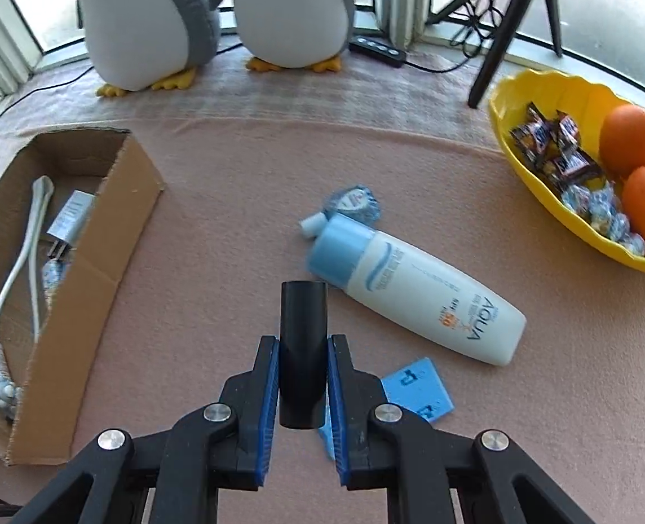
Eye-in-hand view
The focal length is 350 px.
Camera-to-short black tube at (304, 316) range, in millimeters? 115
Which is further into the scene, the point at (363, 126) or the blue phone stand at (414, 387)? point at (363, 126)
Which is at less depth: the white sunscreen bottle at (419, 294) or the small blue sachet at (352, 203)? white sunscreen bottle
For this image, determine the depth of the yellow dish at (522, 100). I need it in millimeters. 252
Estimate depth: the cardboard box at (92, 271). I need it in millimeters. 197
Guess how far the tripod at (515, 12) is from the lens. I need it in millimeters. 216
